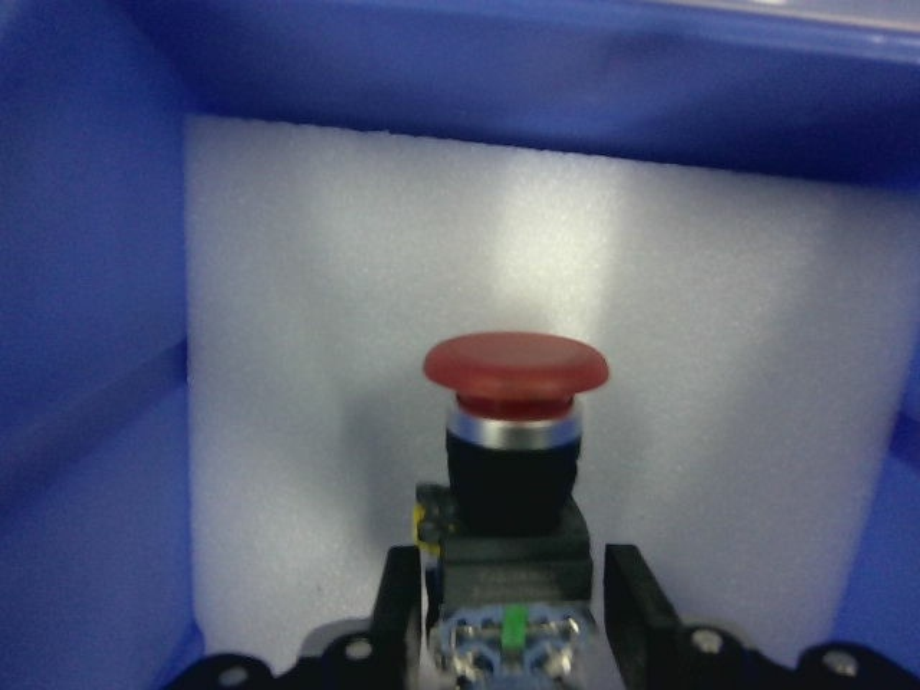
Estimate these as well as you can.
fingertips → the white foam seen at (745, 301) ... 88 millimetres
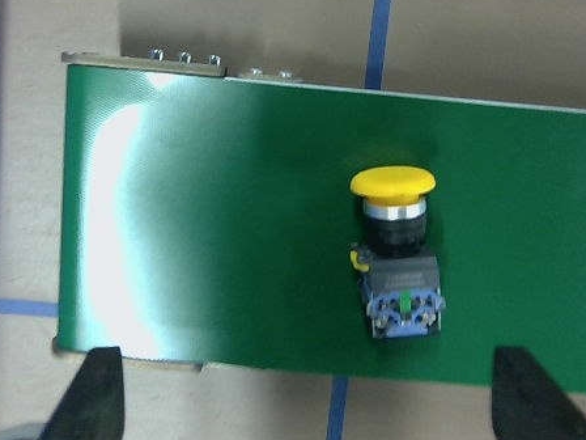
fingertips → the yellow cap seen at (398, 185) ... 149 millimetres
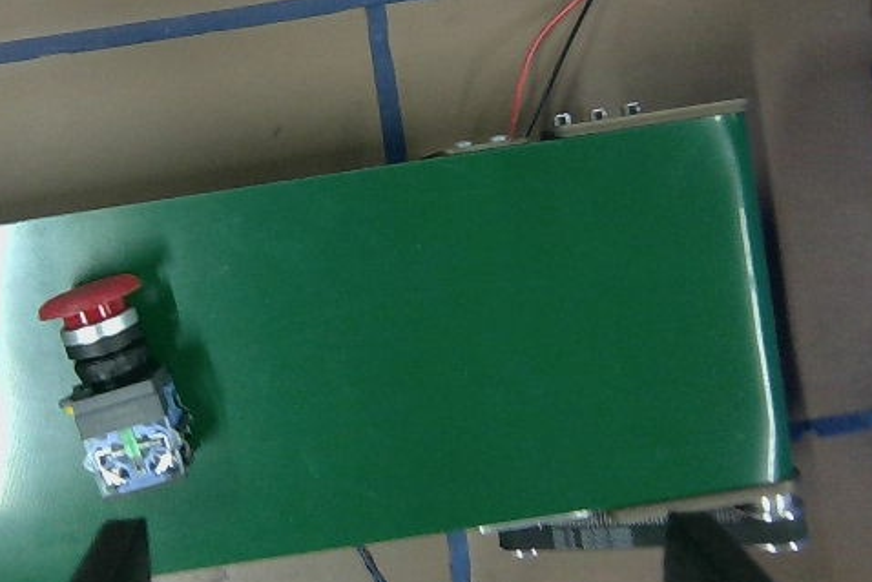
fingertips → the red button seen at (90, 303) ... 197 millimetres
